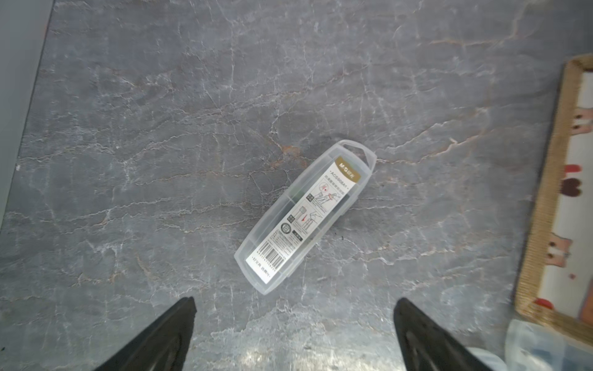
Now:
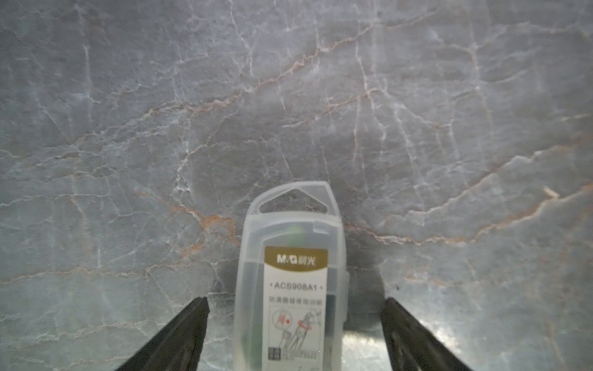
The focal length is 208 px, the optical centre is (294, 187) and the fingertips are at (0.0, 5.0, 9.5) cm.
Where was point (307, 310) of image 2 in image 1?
[336, 192]
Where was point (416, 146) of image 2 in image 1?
[389, 117]
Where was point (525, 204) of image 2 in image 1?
[442, 145]
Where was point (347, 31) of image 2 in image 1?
[356, 67]
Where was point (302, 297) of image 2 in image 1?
[338, 186]
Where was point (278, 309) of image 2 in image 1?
[325, 182]
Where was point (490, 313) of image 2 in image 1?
[431, 200]
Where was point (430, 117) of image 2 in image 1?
[395, 104]
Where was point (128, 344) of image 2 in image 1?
[233, 216]
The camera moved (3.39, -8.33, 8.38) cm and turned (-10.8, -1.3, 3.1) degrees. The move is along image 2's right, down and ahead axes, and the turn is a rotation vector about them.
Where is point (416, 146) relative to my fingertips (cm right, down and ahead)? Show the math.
Same point in image 1: (389, 117)
Lens distortion: small, but non-square pixels can throw off triangulation
Depth by eye ≈ 9.0 cm
Right of the camera = (x − centre x) × depth / focal length = (416 − 294) × 9.0 / 208 = 5.3 cm
Down from the camera = (y − centre y) × depth / focal length = (146 − 187) × 9.0 / 208 = -1.8 cm
From the fingertips = (right, down, depth) − fingertips = (5.3, -1.8, 9.0) − (0.0, 5.0, 9.5) = (5.3, -6.8, -0.5) cm
Between the fingers? no
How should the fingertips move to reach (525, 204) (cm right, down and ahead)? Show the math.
Same point in image 1: (442, 145)
Lens distortion: small
Corrected for the turn = (442, 145) rotated by (10.8, 1.3, -3.1) degrees = (455, 92)
Disparity in y = 92 − 204 = -112 px
Pixels from centre = 92 − 187 = -95 px
Depth = (focal length × move down − pixels from centre × move ahead) / disparity = (208 × (-8.33) − (-95) × 8.38) / (-112) = (-1732.64 − (-796.1)) / (-112) = -936.54 / (-112) = 8.4 cm
Right of the camera = (x − centre x) × depth / focal length = (525 − 294) × 8.4 / 208 = 9.3 cm
Down from the camera = (y − centre y) × depth / focal length = (204 − 187) × 8.4 / 208 = 0.7 cm
From the fingertips = (right, down, depth) − fingertips = (9.3, 0.7, 8.4) − (0.0, 5.0, 9.5) = (9.3, -4.3, -1.1) cm
Between the fingers? no
